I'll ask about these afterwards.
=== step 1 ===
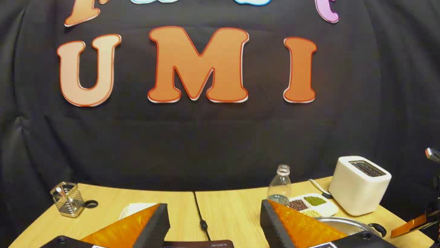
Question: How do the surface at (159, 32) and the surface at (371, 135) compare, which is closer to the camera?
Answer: It looks like the surface at (159, 32) is nearer.

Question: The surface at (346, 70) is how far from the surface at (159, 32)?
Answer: 80.8 cm

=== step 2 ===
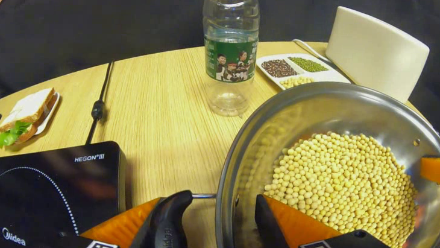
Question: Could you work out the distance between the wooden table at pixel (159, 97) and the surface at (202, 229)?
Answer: ~22.7 cm

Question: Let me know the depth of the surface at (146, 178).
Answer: About 19.2 cm from the camera.

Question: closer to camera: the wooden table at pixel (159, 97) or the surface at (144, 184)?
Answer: The surface at (144, 184) is nearer the lens.

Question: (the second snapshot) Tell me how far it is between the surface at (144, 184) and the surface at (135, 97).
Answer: Straight line: 18.0 cm.

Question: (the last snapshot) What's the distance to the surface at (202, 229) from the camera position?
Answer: Estimated at 15.6 cm.

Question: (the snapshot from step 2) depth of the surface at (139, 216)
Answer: The depth is 10.9 cm.

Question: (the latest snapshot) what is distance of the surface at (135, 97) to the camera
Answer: Roughly 30.0 cm from the viewpoint.

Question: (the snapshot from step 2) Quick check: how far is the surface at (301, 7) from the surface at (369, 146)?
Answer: ~43.5 cm

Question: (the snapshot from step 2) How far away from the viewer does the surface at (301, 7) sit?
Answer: Close to 39.3 cm.

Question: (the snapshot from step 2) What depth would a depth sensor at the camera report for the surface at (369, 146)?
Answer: I'd estimate 18.8 cm.

